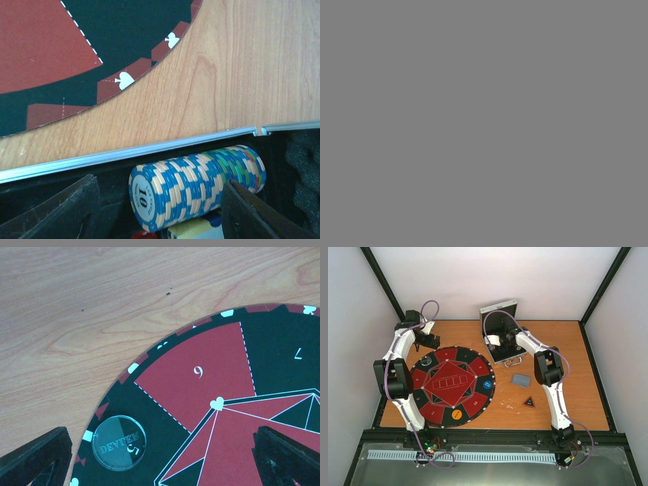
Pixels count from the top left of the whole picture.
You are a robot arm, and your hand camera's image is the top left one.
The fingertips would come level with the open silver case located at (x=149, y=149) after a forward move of 2.6 cm.
